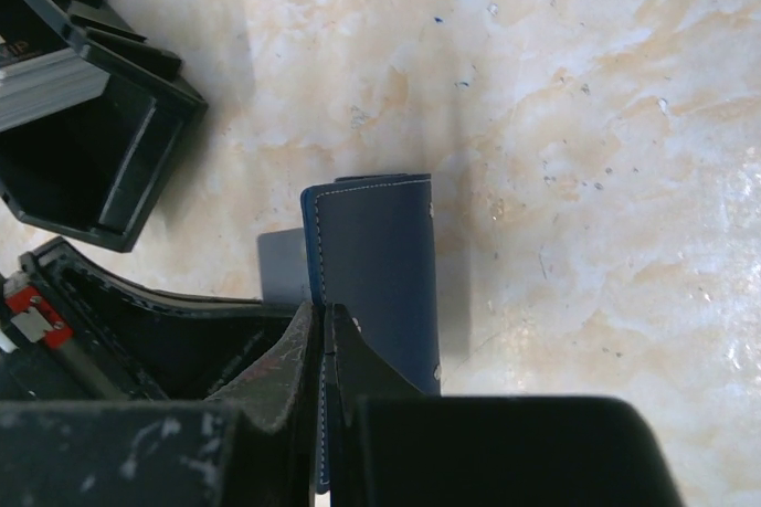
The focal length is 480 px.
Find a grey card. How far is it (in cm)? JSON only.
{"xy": [283, 266], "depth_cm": 21.0}
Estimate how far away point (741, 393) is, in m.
0.19
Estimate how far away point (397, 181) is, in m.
0.18
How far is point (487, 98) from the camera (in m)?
0.23
